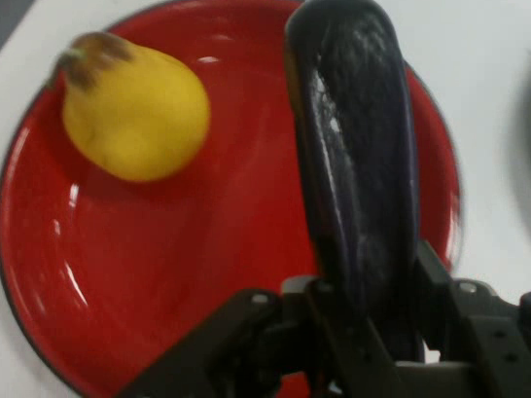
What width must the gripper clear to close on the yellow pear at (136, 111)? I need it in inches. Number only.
3.1
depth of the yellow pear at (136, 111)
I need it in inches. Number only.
11.4
